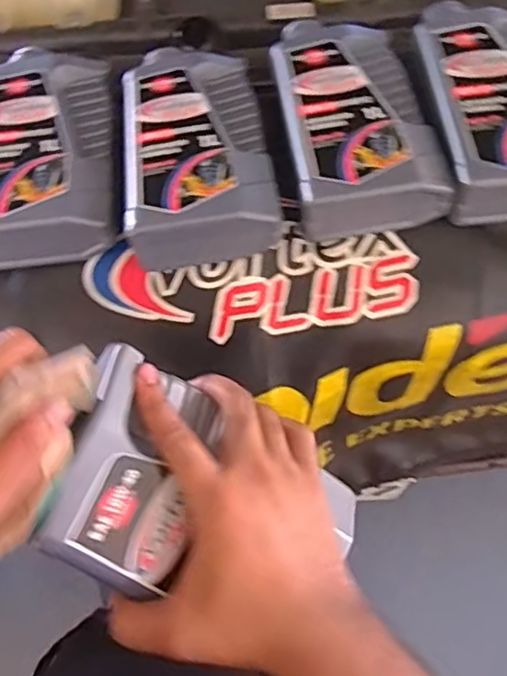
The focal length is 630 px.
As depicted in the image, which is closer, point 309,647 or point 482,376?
point 309,647

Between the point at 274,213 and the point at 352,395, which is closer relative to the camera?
the point at 274,213

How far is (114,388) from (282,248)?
219 millimetres

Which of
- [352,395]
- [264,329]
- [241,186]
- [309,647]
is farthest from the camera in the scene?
[352,395]

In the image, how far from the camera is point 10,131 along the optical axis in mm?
508

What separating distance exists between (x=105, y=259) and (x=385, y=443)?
0.358m

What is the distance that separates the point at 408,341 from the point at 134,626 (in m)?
0.303

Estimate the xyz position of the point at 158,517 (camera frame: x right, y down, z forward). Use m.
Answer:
(-0.051, 0.094, 0.358)

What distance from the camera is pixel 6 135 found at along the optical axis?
506mm

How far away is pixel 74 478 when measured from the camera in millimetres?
336

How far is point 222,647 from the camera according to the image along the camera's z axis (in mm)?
340

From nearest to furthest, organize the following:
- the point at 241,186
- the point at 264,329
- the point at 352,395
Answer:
1. the point at 241,186
2. the point at 264,329
3. the point at 352,395

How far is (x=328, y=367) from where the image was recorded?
21.35 inches

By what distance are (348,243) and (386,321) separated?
7.2 centimetres

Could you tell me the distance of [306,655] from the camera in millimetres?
335

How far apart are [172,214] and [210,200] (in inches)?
1.22

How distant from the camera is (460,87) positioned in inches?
19.48

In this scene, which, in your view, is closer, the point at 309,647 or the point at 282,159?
the point at 309,647

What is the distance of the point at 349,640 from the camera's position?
33.9cm

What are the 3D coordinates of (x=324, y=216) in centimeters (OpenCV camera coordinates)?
(5.6, -9.6, 48.2)

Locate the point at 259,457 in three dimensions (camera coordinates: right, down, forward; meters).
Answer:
(0.004, 0.064, 0.366)

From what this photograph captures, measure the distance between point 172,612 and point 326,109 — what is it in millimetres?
375

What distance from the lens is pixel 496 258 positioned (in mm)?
513
